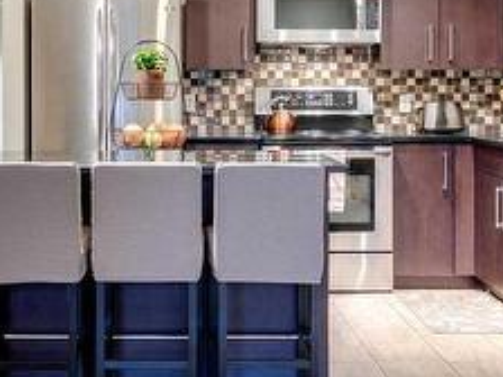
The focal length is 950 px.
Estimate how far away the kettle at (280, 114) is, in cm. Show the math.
Edge pixels: (280, 99), (280, 135)
Real size: about 21.5 cm
Apparent size = 135 - 99 = 36 px
Distance from the camera = focal length * real size / apparent size = 950 * 21.5 / 36 = 567.4 cm
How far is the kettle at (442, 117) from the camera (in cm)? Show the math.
Edge pixels: (421, 116), (463, 116)
Real size: about 25.1 cm
Apparent size = 463 - 421 = 42 px
Distance from the camera = focal length * real size / apparent size = 950 * 25.1 / 42 = 567.7 cm
